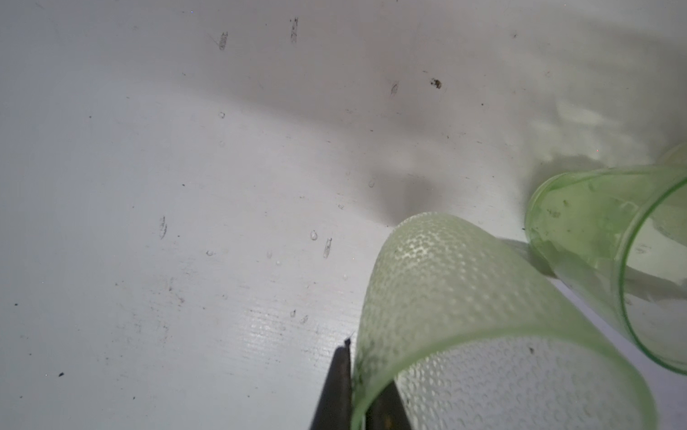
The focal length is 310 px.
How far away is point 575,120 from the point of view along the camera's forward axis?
164mm

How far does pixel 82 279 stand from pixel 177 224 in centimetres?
6.8

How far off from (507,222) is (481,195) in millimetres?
22

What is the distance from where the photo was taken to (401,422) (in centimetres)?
6.9

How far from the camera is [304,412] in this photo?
0.210m

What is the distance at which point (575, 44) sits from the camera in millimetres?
156

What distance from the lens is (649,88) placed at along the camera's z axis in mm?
159

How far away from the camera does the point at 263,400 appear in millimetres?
209

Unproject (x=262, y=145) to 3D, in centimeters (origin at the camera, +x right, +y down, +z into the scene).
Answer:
(-4.6, -3.8, 17.4)

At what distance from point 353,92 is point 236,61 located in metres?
0.066

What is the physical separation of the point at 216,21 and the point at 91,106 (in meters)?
0.083

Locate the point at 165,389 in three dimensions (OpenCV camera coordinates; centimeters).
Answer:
(-11.2, 10.2, 20.9)

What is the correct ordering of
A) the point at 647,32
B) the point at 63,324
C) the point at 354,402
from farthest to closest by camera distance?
1. the point at 63,324
2. the point at 647,32
3. the point at 354,402

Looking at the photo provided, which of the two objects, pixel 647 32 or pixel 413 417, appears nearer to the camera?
pixel 413 417

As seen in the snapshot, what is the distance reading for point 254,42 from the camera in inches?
6.42

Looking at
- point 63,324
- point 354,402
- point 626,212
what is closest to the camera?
point 354,402

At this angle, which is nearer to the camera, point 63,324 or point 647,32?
point 647,32

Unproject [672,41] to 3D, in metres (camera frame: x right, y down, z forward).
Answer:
(0.181, -0.089, 0.153)

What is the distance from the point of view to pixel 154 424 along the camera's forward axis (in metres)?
0.215

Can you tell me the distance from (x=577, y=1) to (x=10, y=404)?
407 mm

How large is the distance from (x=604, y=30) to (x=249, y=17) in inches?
7.63

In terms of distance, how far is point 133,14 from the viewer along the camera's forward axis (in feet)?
0.534
